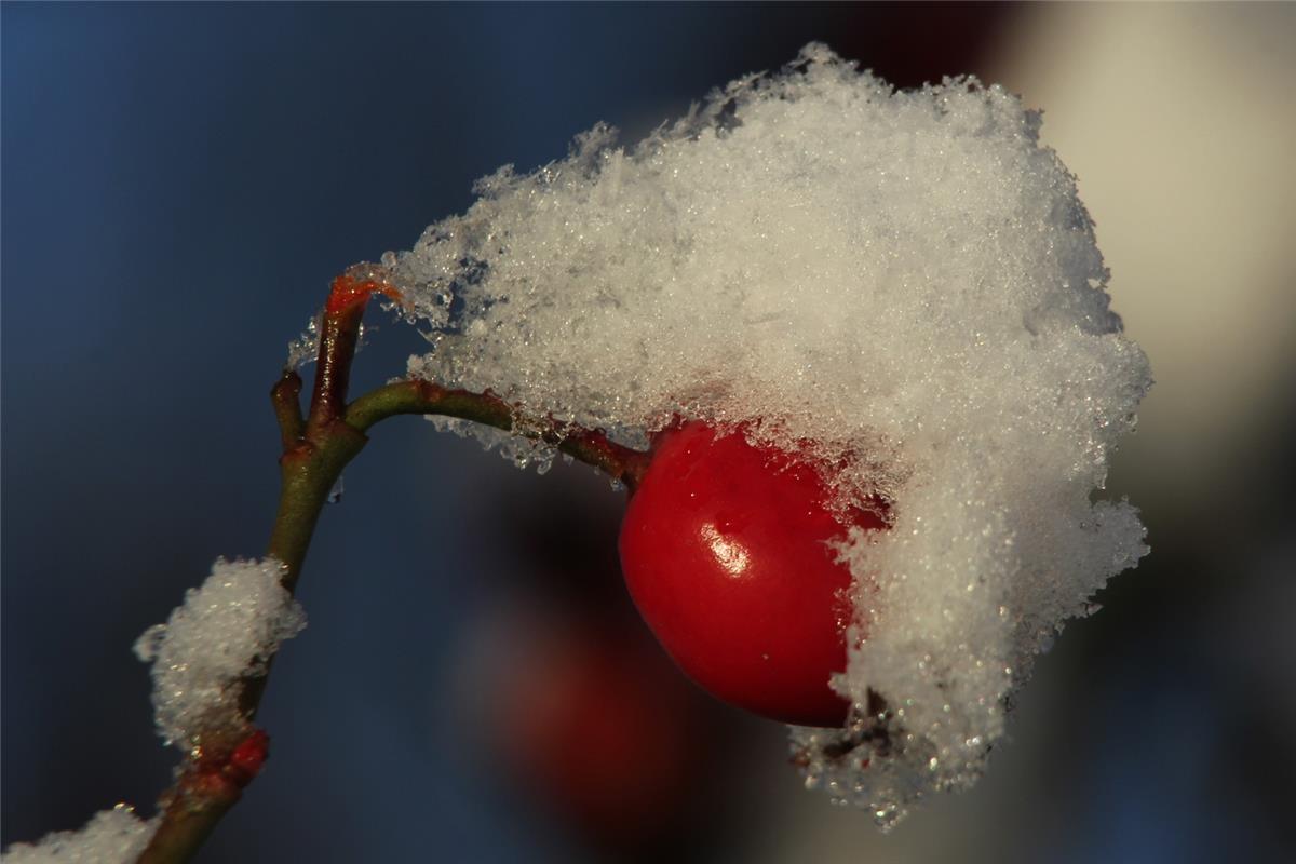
In three-dimensional space, how far apart are the snow on lower branch at (216, 647) and the green stem at (499, 419)? Use mm.
=> 13mm
How far is the frozen snow clump at (844, 355) from me, looking through this camera? Use mm.
=> 60mm
Quick check: how far is the red berry at (743, 572) from the frozen snow clump at (844, 355)? Use mm.
=> 9mm
Distance of the red berry at (743, 572) from the lens? Use mm.
=> 60mm
